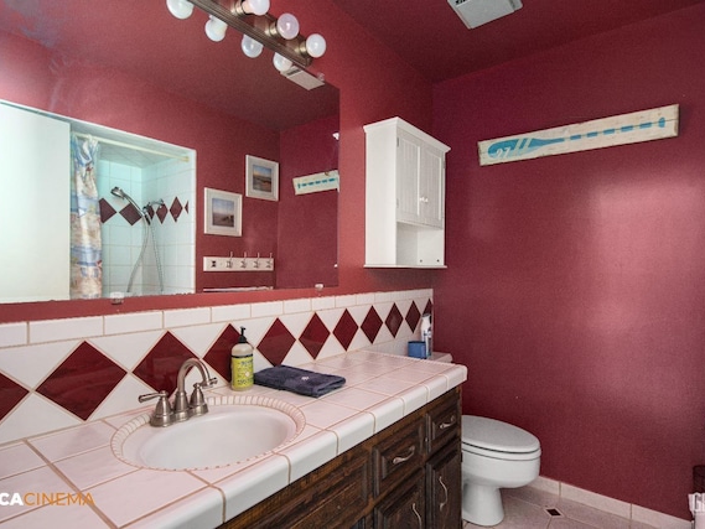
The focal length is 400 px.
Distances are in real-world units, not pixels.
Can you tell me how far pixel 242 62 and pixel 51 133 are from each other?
2.45ft

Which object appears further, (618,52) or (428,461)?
(618,52)

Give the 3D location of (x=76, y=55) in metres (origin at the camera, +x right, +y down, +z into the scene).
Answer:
(-0.74, -0.56, 1.06)

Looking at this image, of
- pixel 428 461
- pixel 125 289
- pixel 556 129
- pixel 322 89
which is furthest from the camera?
pixel 556 129

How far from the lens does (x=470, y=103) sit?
8.62ft

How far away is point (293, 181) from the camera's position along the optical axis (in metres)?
1.72

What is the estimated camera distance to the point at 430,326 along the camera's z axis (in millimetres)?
2501

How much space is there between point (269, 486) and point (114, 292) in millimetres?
699

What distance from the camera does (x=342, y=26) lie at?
2003 mm

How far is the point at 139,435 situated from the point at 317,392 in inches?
20.1

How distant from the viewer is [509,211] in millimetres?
2476

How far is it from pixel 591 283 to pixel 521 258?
392mm

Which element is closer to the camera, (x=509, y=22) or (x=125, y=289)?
(x=125, y=289)

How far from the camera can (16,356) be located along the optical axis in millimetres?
944

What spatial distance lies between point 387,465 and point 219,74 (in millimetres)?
1437

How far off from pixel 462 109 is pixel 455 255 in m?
0.97

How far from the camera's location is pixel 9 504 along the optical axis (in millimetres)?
712

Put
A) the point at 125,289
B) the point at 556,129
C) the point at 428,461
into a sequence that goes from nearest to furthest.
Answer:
the point at 125,289, the point at 428,461, the point at 556,129

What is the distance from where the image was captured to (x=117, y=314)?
1125mm

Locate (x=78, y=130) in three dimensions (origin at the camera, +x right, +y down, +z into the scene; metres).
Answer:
(-0.74, -0.36, 1.06)

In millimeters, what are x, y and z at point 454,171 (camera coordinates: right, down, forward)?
(682, -625, 2696)

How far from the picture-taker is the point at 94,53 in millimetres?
1088
